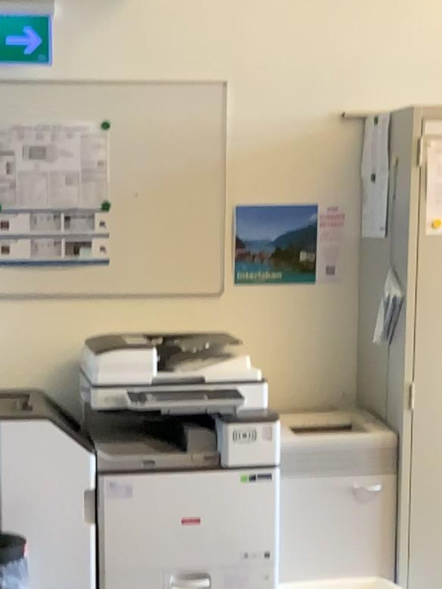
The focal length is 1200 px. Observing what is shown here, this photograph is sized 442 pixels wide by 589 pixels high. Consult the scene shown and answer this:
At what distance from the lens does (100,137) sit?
169 inches

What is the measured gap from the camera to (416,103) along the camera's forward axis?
4.48m

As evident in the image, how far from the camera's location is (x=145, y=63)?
14.2ft

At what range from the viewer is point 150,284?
4402mm

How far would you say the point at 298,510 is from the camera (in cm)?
403

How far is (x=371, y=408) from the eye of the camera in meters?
4.32

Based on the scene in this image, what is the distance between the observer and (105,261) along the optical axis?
14.3ft
